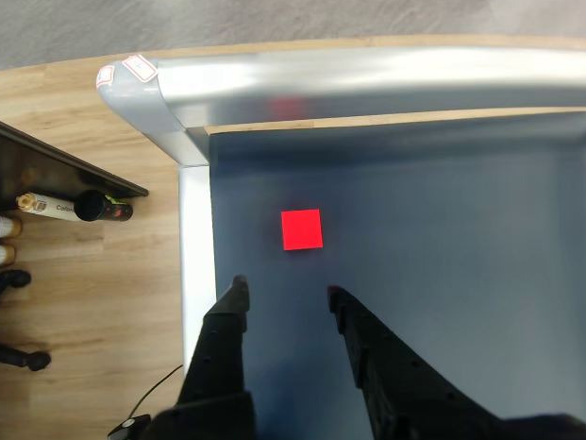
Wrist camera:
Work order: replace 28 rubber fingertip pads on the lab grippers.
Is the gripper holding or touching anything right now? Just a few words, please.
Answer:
Nothing at all
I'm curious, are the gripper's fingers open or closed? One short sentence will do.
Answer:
The gripper is open, with a gap between its two fingers.
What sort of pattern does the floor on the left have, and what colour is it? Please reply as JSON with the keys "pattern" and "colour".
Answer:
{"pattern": "wood grain", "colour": "light brown"}
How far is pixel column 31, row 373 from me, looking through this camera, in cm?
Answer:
84 cm
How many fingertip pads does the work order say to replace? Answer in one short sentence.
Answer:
The work order says to replace 28 fingertip pads.
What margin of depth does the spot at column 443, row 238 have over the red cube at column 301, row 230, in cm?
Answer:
4 cm
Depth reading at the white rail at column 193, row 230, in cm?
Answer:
21 cm
